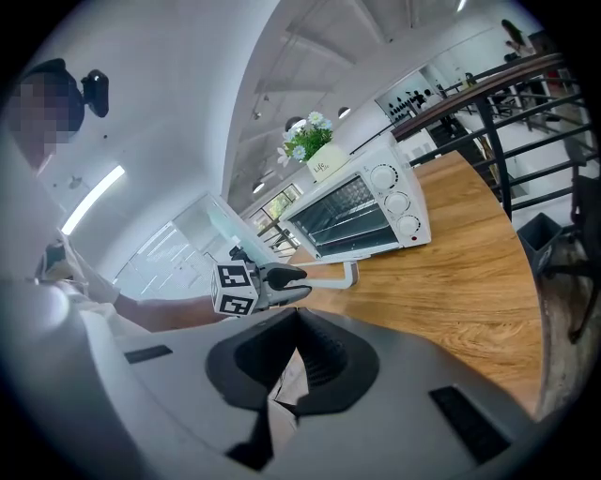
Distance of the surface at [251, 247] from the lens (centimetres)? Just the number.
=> 318
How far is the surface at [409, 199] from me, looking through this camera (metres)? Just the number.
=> 0.25
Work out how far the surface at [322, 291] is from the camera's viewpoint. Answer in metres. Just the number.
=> 0.49
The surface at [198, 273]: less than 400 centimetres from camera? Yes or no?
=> Yes
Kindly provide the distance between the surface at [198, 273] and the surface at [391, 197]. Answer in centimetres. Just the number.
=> 304
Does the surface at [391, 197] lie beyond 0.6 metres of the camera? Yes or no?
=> No
